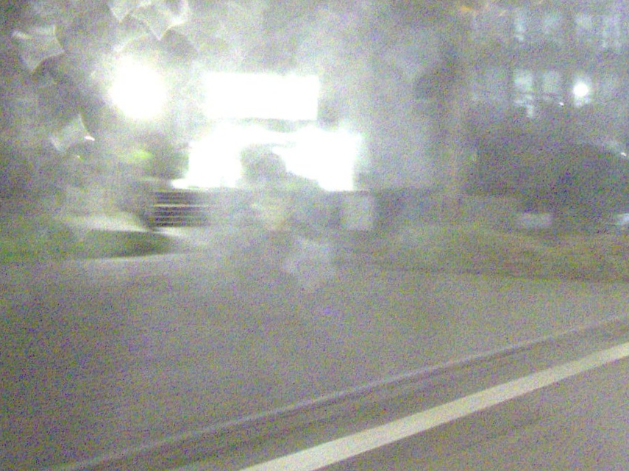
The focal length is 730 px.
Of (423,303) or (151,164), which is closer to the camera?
(423,303)

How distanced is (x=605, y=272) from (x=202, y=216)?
12742mm

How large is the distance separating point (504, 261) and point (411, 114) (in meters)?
25.0

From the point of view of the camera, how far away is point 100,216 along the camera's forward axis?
2200 cm

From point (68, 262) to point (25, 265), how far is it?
74 cm

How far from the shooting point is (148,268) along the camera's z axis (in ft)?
35.5

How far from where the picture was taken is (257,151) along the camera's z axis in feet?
97.7

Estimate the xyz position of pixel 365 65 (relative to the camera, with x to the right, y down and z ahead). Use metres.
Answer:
(2.50, -8.15, 36.59)

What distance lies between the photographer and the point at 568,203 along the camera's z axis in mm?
28979

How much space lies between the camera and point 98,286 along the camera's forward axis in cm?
918

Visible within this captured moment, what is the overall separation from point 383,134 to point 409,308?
91.7 feet

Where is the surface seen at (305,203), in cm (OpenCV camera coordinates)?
(-34, -105, 2448)

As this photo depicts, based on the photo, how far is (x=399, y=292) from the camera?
986 cm

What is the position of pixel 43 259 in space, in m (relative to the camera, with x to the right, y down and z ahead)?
(-4.50, 0.40, 11.71)

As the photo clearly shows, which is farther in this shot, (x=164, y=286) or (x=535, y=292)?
(x=535, y=292)

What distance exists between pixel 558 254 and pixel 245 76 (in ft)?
119

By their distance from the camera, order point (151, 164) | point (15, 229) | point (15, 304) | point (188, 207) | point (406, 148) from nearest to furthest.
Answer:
1. point (15, 304)
2. point (15, 229)
3. point (188, 207)
4. point (151, 164)
5. point (406, 148)

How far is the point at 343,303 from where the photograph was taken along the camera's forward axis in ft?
29.8

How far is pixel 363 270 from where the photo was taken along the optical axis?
11.8 m

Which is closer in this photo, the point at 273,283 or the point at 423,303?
the point at 423,303

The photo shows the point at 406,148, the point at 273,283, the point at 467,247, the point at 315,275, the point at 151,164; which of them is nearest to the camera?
the point at 273,283

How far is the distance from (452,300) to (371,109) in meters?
27.2

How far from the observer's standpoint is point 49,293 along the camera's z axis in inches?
337
